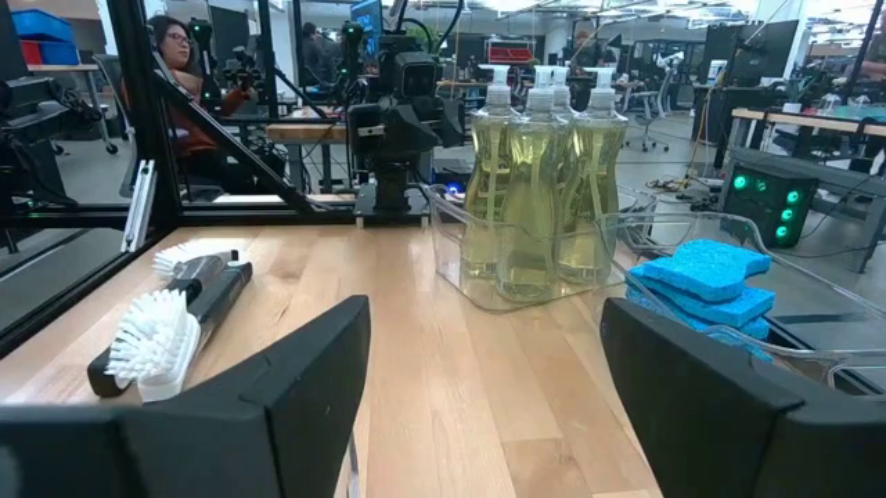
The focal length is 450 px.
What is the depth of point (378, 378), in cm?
39.5
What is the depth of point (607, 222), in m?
0.517
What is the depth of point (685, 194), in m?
3.448
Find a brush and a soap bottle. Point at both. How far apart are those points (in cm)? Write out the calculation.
Brush: at (195, 270), depth ≈ 48.9 cm
Soap bottle: at (487, 184), depth ≈ 49.3 cm
Offset across the image ≈ 33.4 cm
Depth offset = 49.3 - 48.9 = 0.4 cm
Straight-line distance = sqrt(offset across the image^2 + depth offset^2) = sqrt(33.4^2 + 0.4^2) = 33.4 cm
